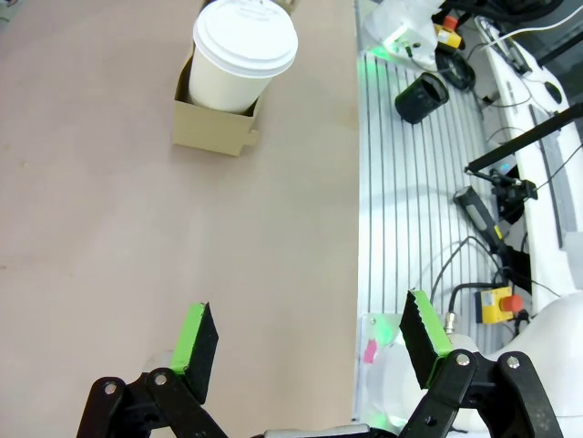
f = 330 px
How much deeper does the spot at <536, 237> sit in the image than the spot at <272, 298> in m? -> 0.264 m
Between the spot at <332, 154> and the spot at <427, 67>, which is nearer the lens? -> the spot at <332, 154>
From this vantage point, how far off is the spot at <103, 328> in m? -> 0.301 m
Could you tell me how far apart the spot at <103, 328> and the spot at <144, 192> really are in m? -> 0.160 m
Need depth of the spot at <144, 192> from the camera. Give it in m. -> 0.351 m
